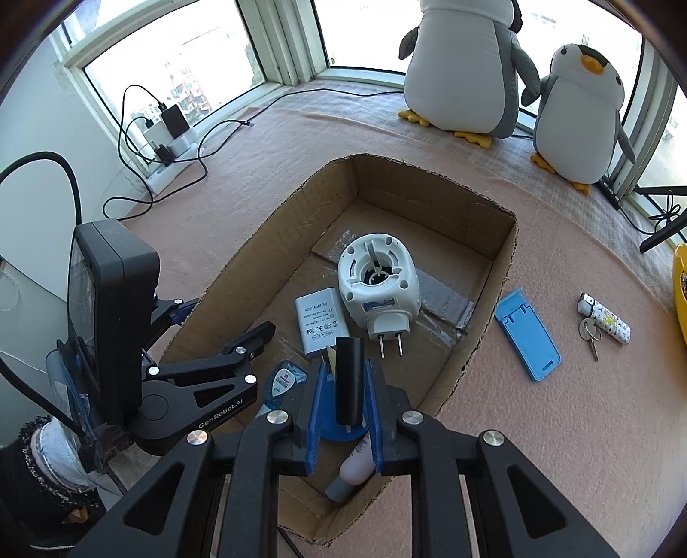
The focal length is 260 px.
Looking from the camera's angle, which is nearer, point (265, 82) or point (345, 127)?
point (345, 127)

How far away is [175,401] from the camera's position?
0.374 ft

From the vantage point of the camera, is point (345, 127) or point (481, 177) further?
point (345, 127)

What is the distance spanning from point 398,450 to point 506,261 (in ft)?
0.476

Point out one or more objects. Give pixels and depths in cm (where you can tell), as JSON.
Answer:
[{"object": "dark lace-edged sleeve", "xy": [19, 478]}, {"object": "lighter", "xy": [606, 318]}, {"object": "pink bottle", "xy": [354, 466], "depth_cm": 14.6}, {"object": "key", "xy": [591, 333]}, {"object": "blue stand", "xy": [528, 335], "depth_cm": 18.1}, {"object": "adapter", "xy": [320, 320], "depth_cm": 19.4}]

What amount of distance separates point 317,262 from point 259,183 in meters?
0.166

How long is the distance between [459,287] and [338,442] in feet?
0.509

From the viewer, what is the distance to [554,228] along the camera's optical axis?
221 millimetres

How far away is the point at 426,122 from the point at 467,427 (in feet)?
1.291

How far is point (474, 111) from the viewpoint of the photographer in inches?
10.26

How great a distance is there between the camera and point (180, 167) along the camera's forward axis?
0.380m

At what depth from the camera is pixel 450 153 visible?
0.290m

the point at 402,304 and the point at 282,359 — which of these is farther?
the point at 282,359

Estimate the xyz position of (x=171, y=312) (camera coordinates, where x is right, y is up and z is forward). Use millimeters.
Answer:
(-140, -12, 182)

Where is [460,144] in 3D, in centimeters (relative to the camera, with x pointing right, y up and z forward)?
(16.2, 21.3, 29.9)

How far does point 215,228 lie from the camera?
29.7cm

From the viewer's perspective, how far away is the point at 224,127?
0.438 meters

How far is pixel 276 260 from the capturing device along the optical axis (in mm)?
220
